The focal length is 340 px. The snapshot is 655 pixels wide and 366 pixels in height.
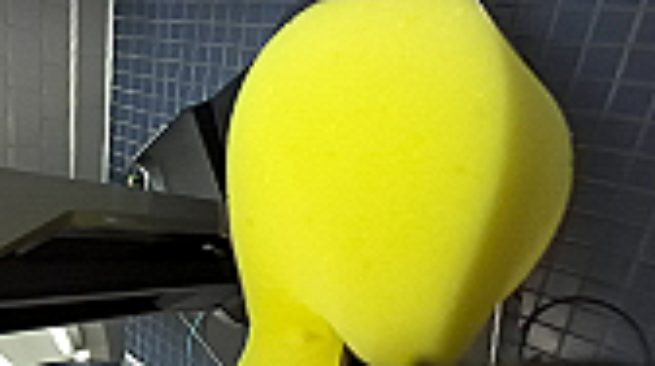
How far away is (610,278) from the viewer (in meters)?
0.552

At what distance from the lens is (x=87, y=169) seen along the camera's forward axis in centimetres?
105.5

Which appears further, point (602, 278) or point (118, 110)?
point (118, 110)

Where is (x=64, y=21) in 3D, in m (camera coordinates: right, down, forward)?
(-0.688, -0.447, 0.916)

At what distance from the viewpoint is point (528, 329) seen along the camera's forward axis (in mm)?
610

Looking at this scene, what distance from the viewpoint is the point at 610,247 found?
547 millimetres

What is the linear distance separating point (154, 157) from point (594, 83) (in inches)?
28.70

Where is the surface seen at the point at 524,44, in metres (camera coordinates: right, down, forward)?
(0.346, -0.238, 0.569)

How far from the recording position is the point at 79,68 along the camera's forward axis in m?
0.971

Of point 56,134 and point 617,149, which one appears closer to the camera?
point 617,149

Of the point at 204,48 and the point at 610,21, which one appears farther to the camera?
the point at 204,48

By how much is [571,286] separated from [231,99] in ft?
2.143

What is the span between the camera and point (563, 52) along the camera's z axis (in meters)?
0.545

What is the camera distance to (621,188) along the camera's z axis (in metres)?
0.532

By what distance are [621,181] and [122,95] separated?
1193 millimetres

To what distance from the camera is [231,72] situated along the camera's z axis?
0.818 meters

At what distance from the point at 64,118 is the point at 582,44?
123.8 centimetres
